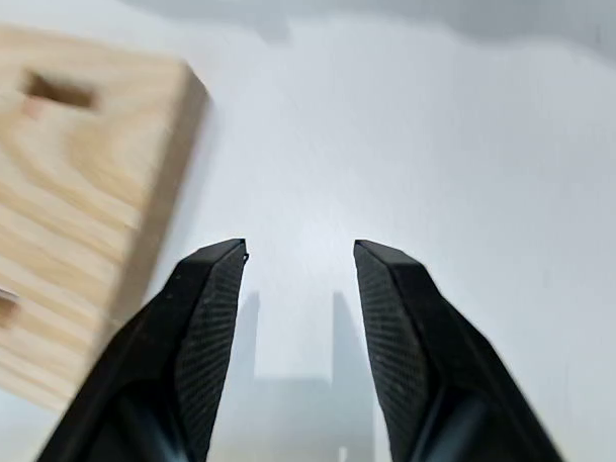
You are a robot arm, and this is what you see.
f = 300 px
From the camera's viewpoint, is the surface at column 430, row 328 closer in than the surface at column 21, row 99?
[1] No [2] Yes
[2] Yes
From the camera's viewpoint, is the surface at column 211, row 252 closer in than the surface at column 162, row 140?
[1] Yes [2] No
[1] Yes
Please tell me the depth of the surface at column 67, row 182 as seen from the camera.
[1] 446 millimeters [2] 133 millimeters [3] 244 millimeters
[2] 133 millimeters
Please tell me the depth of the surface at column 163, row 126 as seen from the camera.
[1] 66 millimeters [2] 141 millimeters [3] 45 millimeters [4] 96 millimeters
[2] 141 millimeters
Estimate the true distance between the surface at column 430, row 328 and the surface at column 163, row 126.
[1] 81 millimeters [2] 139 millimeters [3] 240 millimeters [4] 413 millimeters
[2] 139 millimeters
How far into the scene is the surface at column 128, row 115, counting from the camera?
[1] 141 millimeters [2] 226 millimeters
[1] 141 millimeters
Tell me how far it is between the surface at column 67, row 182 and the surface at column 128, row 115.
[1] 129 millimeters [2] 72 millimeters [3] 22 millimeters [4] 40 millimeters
[4] 40 millimeters
